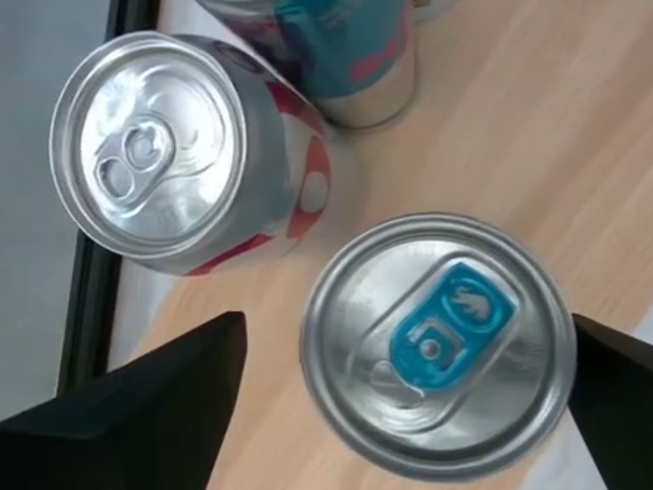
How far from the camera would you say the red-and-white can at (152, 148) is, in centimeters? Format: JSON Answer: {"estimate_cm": 11.3}
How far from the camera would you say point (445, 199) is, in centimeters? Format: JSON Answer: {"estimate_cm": 21.6}
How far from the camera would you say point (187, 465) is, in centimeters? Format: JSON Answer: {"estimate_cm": 7.9}
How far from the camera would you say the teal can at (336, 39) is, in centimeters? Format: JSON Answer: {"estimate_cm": 11.9}
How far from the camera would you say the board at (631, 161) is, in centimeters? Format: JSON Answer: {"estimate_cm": 19.8}
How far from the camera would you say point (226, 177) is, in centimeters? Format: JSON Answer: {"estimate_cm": 11.1}
